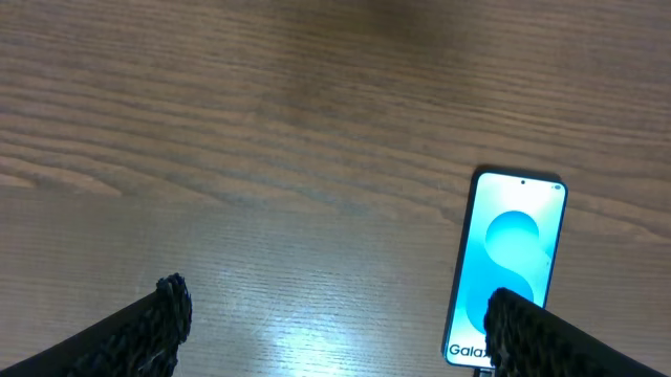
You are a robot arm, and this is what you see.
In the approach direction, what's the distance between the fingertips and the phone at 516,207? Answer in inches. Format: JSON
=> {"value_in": 6.2}
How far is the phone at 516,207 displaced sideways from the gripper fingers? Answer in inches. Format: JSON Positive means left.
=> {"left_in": -5.4}
